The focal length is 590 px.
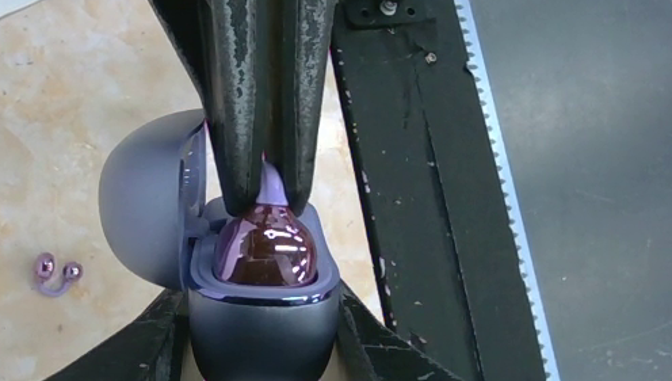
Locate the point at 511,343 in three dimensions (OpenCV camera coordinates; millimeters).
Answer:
(131, 116, 458)

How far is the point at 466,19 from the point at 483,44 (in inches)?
0.97

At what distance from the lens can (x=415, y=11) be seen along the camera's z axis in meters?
0.491

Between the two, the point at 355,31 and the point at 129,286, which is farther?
the point at 355,31

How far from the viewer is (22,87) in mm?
373

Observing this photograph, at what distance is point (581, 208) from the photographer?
0.513 m

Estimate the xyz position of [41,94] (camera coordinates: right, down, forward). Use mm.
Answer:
(-200, -66, 377)

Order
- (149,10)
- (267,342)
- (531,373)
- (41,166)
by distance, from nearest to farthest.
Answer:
(267,342) → (41,166) → (149,10) → (531,373)

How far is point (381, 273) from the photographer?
0.439 meters

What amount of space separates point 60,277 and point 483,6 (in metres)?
0.406

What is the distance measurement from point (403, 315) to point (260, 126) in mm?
355

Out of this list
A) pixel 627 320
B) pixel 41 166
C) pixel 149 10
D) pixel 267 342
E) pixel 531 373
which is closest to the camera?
pixel 267 342

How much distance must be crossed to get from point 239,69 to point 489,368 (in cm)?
40.3

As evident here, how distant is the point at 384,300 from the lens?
0.435 meters

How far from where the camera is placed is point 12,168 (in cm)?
35.9

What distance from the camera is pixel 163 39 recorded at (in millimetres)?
417

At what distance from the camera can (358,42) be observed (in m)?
0.474

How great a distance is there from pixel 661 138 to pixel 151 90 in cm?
44.9

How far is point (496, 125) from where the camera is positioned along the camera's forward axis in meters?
0.502

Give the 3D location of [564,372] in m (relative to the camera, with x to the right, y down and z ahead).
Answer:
(0.174, 0.141, 0.470)

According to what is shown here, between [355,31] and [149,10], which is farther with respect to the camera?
[355,31]

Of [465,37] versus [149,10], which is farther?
[465,37]

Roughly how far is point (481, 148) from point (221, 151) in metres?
0.412
